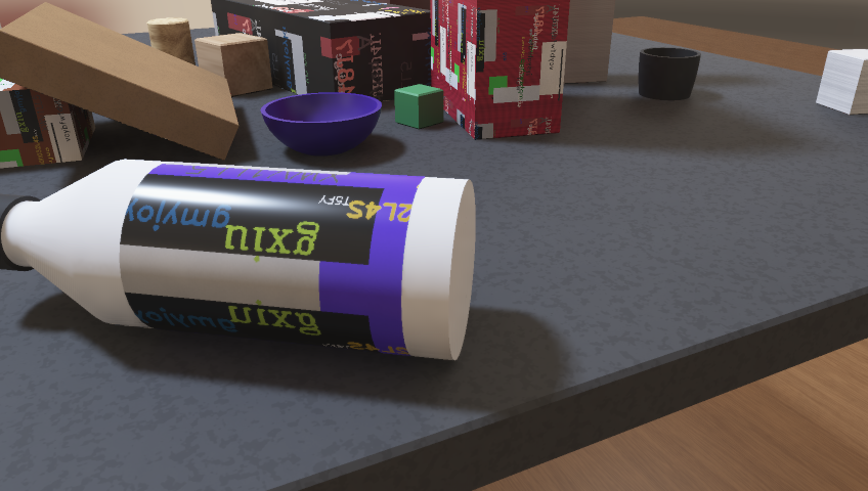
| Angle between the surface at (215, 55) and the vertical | 0 degrees |
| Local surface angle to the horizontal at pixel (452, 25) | 90 degrees |
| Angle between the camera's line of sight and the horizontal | 26 degrees |
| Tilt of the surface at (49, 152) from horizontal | 90 degrees |
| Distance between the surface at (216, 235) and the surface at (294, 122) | 8.4 inches |
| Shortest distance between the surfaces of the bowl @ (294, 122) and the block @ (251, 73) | 5.5 inches |
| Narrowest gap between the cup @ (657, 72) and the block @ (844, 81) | 3.8 inches |
